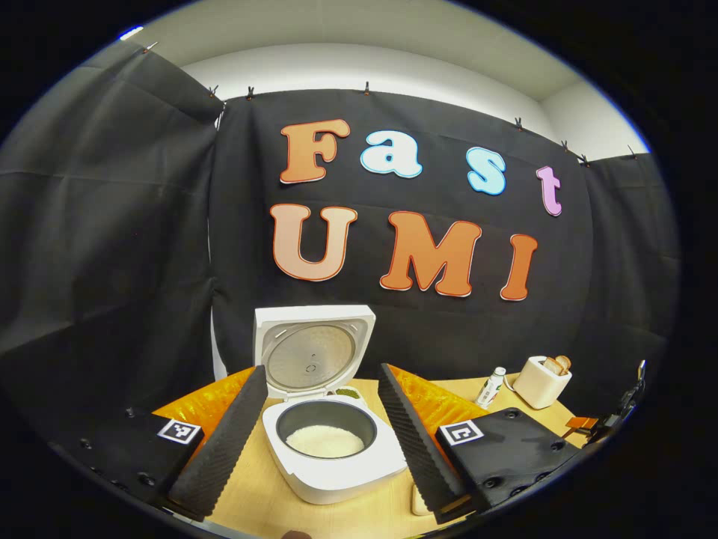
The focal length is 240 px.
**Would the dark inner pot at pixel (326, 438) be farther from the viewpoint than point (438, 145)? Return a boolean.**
false

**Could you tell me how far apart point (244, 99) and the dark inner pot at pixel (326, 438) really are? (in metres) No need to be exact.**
1.46 meters

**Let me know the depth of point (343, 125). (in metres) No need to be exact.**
0.75 meters

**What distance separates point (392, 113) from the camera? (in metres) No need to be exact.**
0.73 meters

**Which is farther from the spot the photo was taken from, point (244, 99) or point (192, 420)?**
point (244, 99)

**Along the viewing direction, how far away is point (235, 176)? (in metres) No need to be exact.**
0.80 meters

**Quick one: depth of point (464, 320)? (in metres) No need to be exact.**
0.80 meters

